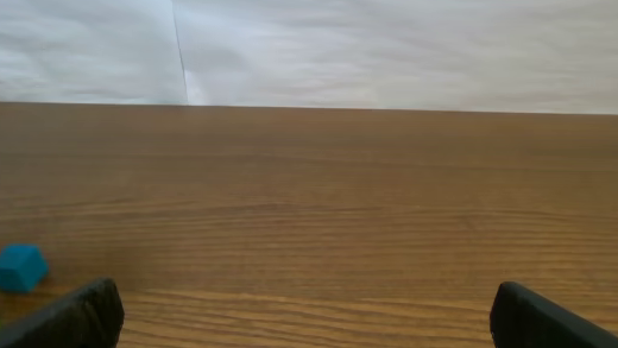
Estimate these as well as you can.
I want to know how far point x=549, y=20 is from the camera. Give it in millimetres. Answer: 546mm
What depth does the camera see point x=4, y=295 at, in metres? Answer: 0.310m
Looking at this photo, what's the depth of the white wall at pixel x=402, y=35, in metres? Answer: 0.565m
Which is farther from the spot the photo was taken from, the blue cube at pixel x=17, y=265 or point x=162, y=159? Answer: point x=162, y=159
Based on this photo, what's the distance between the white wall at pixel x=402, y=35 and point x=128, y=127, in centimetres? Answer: 42.3cm
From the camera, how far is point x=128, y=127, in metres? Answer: 0.574m
